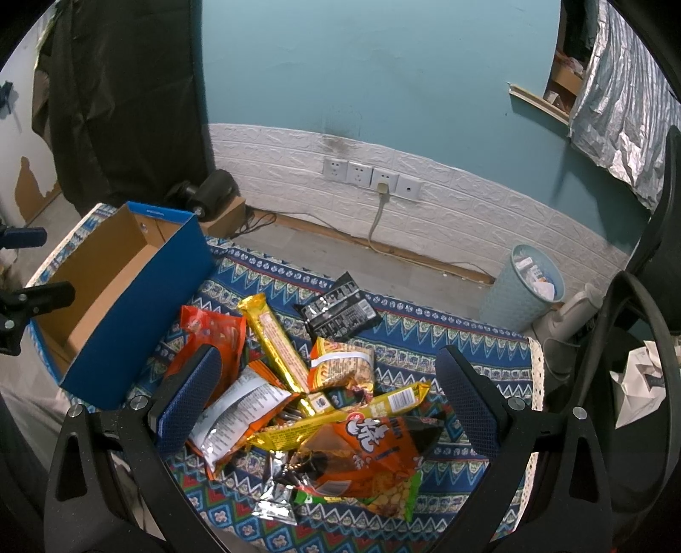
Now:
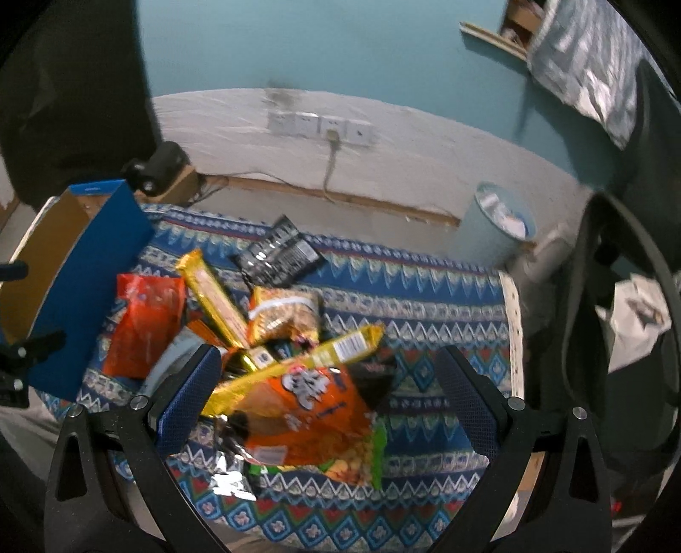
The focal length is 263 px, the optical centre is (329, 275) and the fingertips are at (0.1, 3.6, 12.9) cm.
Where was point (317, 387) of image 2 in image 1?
[377, 434]
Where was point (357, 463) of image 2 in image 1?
[396, 499]
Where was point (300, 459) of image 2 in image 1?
[356, 493]
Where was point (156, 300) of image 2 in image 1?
[220, 336]
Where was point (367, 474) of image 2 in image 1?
[402, 509]
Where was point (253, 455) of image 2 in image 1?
[317, 488]
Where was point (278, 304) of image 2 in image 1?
[341, 358]
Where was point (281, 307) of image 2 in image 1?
[345, 361]
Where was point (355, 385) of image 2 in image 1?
[410, 433]
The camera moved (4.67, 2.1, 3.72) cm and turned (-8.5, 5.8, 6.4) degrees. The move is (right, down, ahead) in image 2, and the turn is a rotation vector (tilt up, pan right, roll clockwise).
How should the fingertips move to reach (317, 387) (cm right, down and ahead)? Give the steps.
Match in image 1: (377, 434)
Lens distortion: too large to triangulate
Estimated depth ≈ 19.6 cm
Right of the camera ≈ -0.9 cm
Down from the camera ≈ 8.9 cm
From the fingertips = (right, down, depth) − fingertips = (-0.9, 8.9, 19.6) − (0.1, 3.6, 12.9) = (-1.0, 5.3, 6.7) cm
Is that point where the fingertips would close? no
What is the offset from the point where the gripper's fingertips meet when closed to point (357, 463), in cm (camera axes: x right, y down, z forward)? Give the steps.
Match in image 1: (396, 499)
Lens distortion: too large to triangulate
Estimated depth ≈ 19.5 cm
Right of the camera ≈ 2.6 cm
Down from the camera ≈ 17.3 cm
From the fingertips = (right, down, depth) − fingertips = (2.6, 17.3, 19.5) − (0.1, 3.6, 12.9) = (2.5, 13.7, 6.6) cm
Is that point where the fingertips would close? no
